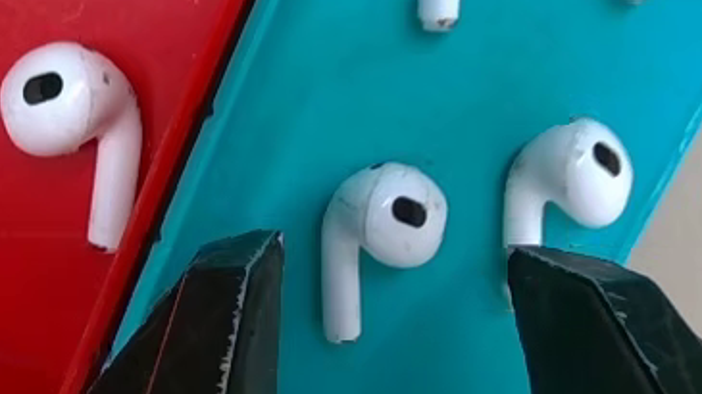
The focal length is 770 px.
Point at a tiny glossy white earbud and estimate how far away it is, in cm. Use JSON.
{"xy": [385, 212], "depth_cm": 10.9}
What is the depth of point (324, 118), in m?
0.11
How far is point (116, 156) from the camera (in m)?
0.11
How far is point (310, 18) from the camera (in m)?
0.11
